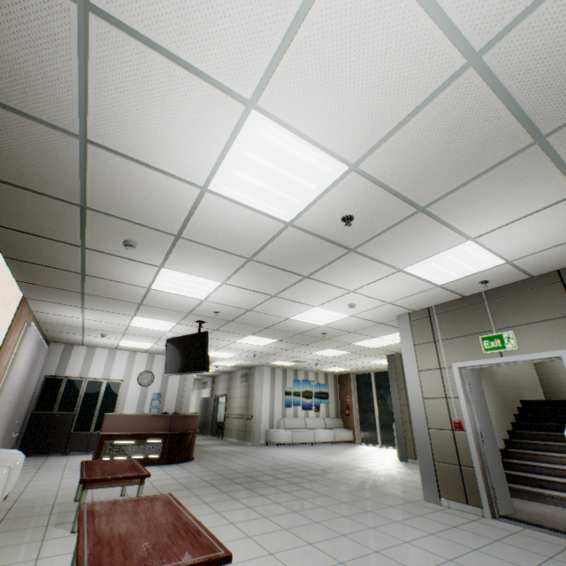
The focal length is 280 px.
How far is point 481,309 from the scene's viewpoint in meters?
4.81

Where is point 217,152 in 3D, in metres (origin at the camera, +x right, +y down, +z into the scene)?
(-0.54, -1.09, 2.37)

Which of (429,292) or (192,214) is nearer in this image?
(192,214)

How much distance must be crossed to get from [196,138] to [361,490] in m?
6.37

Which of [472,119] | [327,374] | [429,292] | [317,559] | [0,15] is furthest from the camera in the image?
[327,374]

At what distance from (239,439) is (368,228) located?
13.0m

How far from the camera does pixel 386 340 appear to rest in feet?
27.3

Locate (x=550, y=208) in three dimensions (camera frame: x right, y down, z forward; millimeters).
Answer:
(2751, -768, 2910)

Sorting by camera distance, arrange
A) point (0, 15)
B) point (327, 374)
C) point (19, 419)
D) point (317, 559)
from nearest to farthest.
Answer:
point (0, 15) → point (317, 559) → point (19, 419) → point (327, 374)

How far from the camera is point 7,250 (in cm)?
395

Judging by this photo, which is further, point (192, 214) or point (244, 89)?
point (192, 214)

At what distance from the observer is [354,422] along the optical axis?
14047mm

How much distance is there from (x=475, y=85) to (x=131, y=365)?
12.0 m

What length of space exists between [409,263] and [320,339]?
4700 mm

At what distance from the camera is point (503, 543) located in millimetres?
3266

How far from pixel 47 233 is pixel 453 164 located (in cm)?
455

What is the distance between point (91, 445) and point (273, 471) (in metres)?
6.04

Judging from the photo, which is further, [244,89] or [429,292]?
[429,292]

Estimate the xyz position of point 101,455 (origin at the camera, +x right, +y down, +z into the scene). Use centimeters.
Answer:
(-429, 406, 668)

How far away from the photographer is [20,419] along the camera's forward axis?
7832 mm

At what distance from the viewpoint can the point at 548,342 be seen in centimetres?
399

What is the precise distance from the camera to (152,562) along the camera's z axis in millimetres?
1597

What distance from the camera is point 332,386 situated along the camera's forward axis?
1536 centimetres
